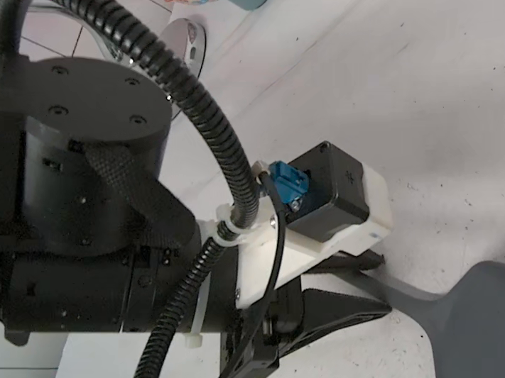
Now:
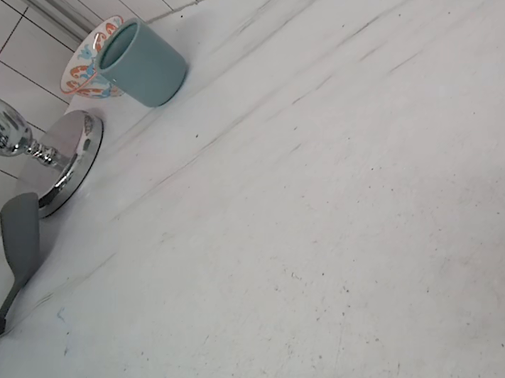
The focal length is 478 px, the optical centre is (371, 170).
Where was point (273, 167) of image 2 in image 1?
[380, 69]
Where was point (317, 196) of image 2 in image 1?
[431, 100]
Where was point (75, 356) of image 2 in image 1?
hidden
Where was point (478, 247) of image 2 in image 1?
out of view
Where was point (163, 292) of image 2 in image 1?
hidden
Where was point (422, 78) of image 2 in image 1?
out of view
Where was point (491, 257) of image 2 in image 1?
out of view
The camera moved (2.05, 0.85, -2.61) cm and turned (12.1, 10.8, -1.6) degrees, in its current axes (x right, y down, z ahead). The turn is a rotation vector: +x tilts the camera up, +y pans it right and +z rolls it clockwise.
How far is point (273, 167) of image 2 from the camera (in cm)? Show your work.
Same point in image 1: (380, 69)
Lens distortion: small, but non-square pixels can throw off triangulation
Estimated depth ≈ 42.2 cm
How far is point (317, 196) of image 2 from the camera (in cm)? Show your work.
Same point in image 1: (431, 100)
Lens distortion: small
Corrected for the turn = (431, 100) rotated by (-12.1, -10.8, 1.6) degrees = (341, 202)
Shift in x = 341 - 317 = 24 px
Pixels from centre = 341 - 371 = -30 px
Depth = (focal length * move right - pixels from centre * move ahead) / shift = (478 * 2.05 - (-30) * (-2.61)) / 24 = (979.9 - 78.3) / 24 = 901.6 / 24 = 37.6 cm
